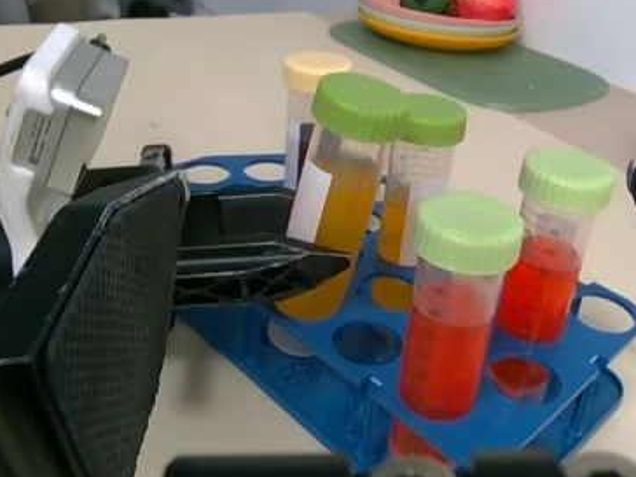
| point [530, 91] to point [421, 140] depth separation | 40.3 cm |
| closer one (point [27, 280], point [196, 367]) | point [27, 280] |
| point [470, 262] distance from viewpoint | 20.4 cm |
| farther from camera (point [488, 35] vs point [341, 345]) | point [488, 35] |
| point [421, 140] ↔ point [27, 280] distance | 23.1 cm |
